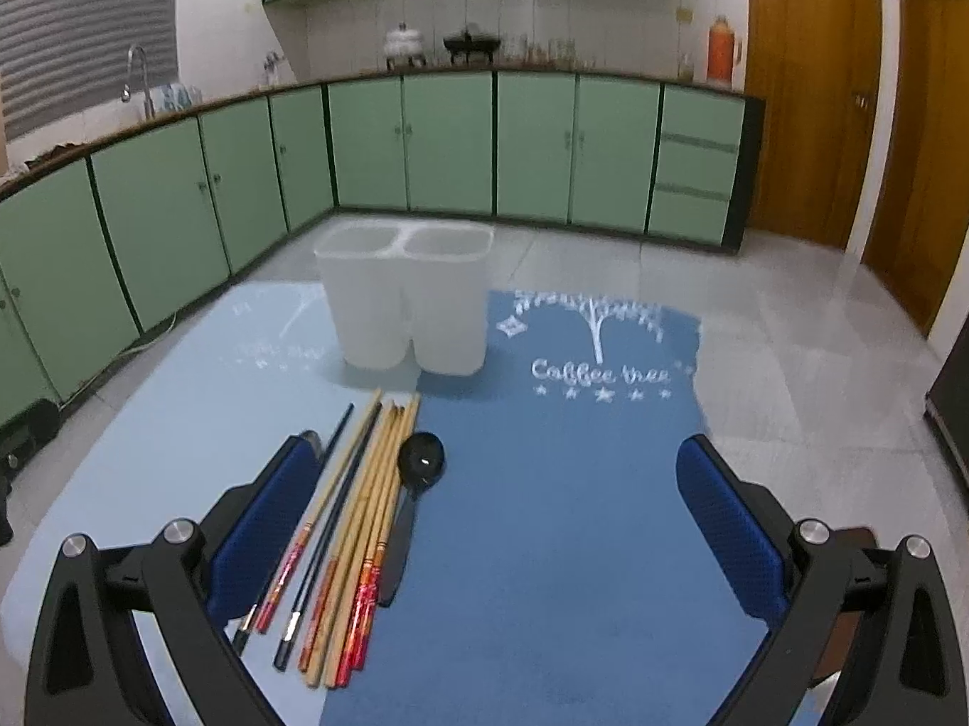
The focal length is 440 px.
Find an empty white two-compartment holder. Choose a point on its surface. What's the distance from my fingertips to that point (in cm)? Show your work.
Where the fingertips would meet: at (501, 440), depth ~ 12.9 cm
Empty white two-compartment holder: at (411, 310), depth ~ 37.0 cm
Ahead = object depth - fingertip depth = 37.0 - 12.9 = 24.1 cm
Right of the fingertips ~ -7.5 cm
Down from the fingertips ~ -4.4 cm
Straight-line distance = sqrt(ahead**2 + right**2 + down**2) = sqrt(24.1**2 + (-7.5)**2 + (-4.4)**2) = 25.6 cm
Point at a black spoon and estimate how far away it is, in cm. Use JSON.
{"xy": [418, 474], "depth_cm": 29.3}
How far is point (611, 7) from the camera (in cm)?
180.2
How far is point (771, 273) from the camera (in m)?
1.740
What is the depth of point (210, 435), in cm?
31.7
